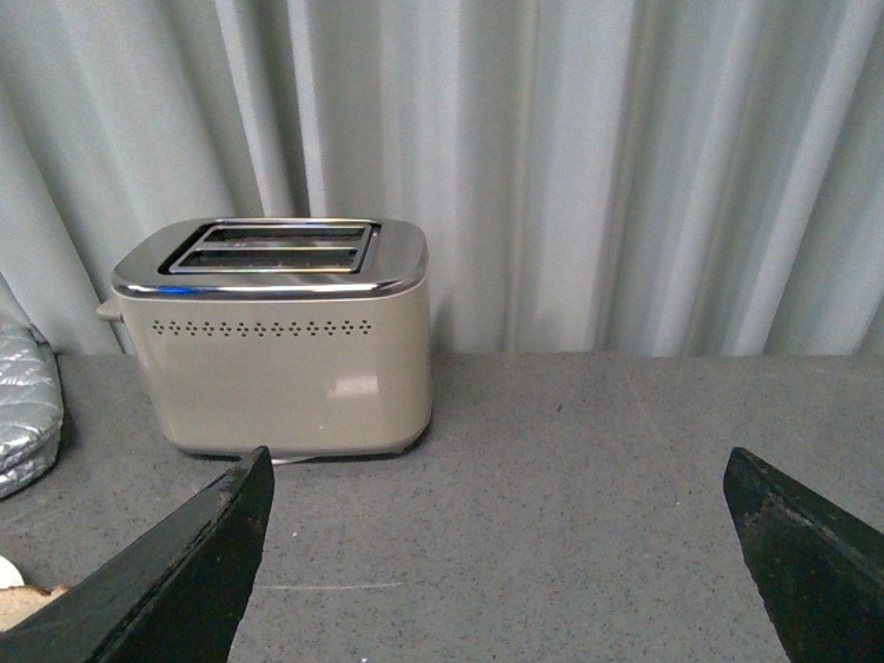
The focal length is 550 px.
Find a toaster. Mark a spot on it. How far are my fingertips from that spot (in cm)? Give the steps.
Where the fingertips would meet: pixel (485, 461), depth ≈ 10.0 cm
Toaster: pixel (281, 330), depth ≈ 42.4 cm
Ahead = object depth - fingertip depth = 42.4 - 10.0 = 32.4 cm
Right of the fingertips ≈ -13.2 cm
Down from the fingertips ≈ -2.8 cm
Straight-line distance = √(ahead² + right² + down²) = √(32.4² + (-13.2)² + (-2.8)²) = 35.1 cm
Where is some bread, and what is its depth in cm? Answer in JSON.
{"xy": [25, 597], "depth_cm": 38.3}
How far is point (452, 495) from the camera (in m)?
0.473
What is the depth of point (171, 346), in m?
0.433
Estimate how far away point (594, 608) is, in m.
0.380
